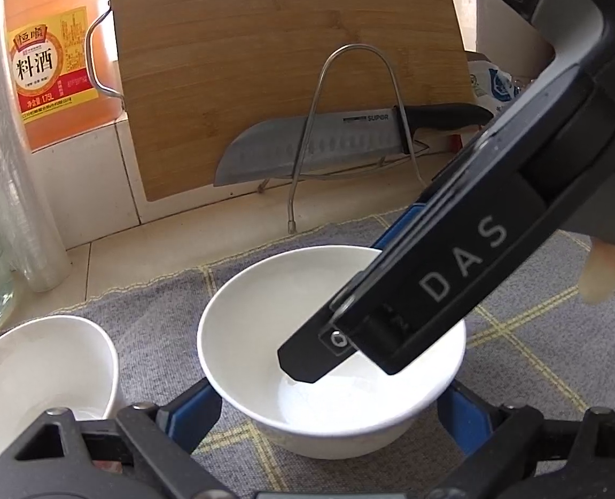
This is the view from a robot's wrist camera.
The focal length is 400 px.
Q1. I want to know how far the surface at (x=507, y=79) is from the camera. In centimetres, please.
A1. Approximately 41.4 centimetres

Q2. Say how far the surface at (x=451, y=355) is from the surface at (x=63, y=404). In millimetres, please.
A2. Approximately 199 millimetres

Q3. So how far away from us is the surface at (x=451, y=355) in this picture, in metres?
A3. Approximately 0.137 metres

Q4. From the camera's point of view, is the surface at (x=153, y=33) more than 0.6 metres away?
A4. No

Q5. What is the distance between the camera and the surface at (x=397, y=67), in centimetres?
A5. Approximately 36.1 centimetres

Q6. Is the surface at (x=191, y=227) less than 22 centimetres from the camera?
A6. No

